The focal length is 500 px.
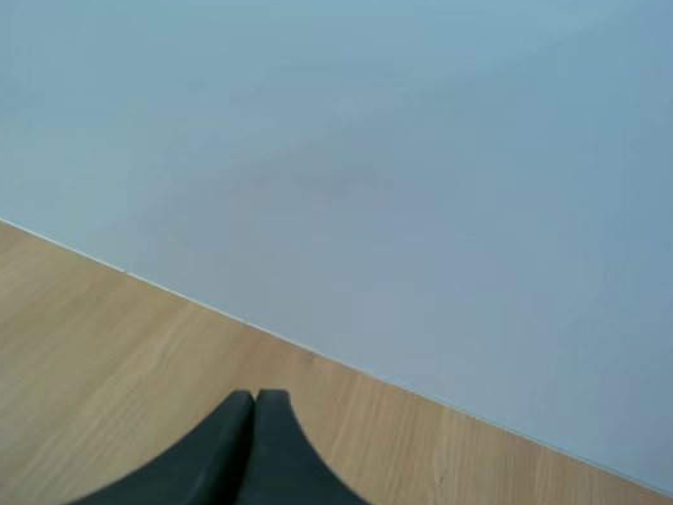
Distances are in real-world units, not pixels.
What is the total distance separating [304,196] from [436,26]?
14.8cm

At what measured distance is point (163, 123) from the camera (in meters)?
0.387

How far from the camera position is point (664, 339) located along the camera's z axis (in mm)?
342

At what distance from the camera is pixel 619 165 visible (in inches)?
11.71

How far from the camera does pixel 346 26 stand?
0.307 m

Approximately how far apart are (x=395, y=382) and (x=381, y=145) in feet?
0.723

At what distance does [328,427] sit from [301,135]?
23.1cm

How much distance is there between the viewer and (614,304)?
0.341 m

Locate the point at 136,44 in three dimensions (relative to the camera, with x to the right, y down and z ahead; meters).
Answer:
(-0.145, -0.151, 0.359)

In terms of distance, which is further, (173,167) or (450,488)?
(173,167)

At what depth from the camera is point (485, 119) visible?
12.18 inches

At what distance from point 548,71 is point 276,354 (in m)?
0.309

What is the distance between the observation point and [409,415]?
42.7cm

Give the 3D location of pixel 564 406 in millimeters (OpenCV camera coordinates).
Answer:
(183, 124, 399)

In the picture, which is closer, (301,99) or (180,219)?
(301,99)

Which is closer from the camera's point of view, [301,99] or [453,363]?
[301,99]

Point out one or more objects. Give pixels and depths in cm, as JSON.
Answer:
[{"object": "wall", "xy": [414, 157], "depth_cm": 33.5}]

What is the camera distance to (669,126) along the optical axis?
279 millimetres
